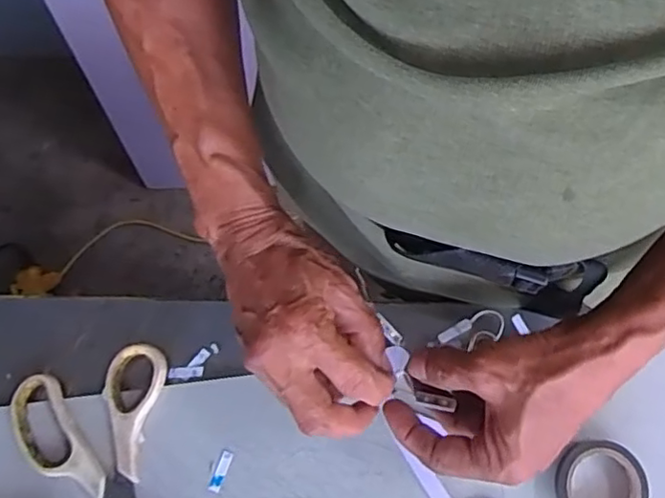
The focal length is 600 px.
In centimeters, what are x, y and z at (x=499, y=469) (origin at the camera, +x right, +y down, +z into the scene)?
(9.3, 11.9, 32.5)

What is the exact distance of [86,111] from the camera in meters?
1.526

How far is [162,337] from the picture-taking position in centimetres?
49.0

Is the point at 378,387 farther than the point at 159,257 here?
No

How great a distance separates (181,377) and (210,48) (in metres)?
0.241

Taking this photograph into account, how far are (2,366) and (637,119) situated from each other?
48.4 cm

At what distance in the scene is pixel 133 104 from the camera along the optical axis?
1213mm

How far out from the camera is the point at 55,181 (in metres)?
1.484

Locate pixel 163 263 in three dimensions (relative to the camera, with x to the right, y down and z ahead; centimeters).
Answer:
(-33.7, 2.2, 135.1)

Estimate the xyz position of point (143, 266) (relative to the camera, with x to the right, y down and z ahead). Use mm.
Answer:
(-377, 27, 1357)

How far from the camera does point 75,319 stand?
51.9cm

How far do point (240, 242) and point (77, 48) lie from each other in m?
0.890

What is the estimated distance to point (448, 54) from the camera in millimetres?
228

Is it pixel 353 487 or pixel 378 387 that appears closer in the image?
pixel 378 387

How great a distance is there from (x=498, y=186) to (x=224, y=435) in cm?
29.8

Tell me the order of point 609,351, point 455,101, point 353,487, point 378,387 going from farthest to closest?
point 353,487
point 378,387
point 609,351
point 455,101

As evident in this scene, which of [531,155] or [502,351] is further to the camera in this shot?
[502,351]

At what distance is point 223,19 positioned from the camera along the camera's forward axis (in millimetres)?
387

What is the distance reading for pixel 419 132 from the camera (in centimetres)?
24.8

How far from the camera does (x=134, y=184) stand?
1.416m

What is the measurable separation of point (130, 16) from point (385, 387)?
263 mm

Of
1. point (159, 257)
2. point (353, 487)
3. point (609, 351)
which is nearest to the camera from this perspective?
point (609, 351)

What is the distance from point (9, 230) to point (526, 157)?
138.0cm
